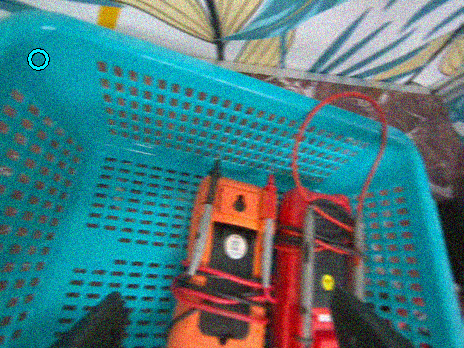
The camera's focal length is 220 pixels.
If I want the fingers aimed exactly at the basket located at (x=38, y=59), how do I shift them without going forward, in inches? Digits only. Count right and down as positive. [-4.9, -3.5]
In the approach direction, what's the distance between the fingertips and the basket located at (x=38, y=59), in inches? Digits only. 3.7
